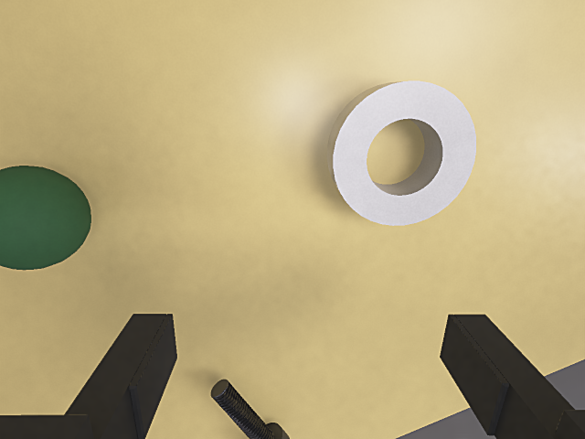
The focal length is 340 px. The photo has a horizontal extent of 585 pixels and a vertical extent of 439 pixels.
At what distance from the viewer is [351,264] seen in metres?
0.180

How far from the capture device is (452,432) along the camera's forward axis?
529 millimetres

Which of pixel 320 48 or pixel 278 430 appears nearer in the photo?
pixel 320 48

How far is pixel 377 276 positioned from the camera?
0.183 metres

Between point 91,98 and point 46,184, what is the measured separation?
0.042 meters

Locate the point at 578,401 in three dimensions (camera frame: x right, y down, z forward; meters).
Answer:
(0.401, 0.256, 0.480)

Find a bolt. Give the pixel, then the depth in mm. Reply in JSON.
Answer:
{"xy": [244, 413], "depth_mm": 194}

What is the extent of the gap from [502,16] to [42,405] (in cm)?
31.3

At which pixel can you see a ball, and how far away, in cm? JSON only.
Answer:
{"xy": [40, 218], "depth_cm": 12.7}

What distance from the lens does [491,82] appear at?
0.151 m

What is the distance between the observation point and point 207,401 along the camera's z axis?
0.209m

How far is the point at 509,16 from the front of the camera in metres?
0.142

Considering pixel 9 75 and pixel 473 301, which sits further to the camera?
pixel 473 301

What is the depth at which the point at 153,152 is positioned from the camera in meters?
0.156

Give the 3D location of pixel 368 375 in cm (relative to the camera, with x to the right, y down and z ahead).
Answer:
(4.6, 9.4, 20.7)

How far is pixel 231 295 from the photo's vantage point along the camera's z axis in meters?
0.184

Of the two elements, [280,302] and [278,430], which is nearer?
[280,302]

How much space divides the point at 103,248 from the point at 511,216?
206mm

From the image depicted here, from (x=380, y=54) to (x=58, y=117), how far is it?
141mm
